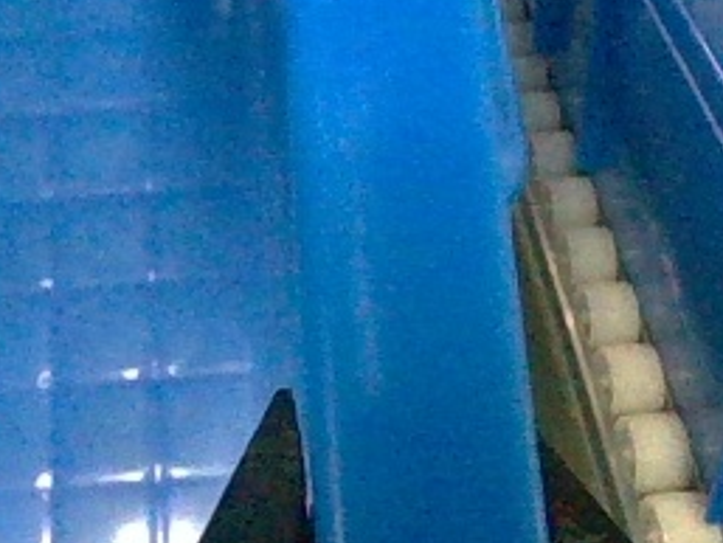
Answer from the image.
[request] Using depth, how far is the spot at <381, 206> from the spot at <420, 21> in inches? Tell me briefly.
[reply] Close to 0.6 inches.
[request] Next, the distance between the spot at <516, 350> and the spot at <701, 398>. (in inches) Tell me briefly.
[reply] That's roughly 14.7 inches.
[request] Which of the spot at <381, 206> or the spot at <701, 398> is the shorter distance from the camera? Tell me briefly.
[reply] I'd say the spot at <381, 206>.
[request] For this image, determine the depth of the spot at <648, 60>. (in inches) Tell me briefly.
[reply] It's 16.9 inches away.
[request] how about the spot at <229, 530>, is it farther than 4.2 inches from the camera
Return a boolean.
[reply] False
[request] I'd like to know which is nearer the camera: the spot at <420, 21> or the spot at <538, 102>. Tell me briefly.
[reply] I'd say the spot at <420, 21>.
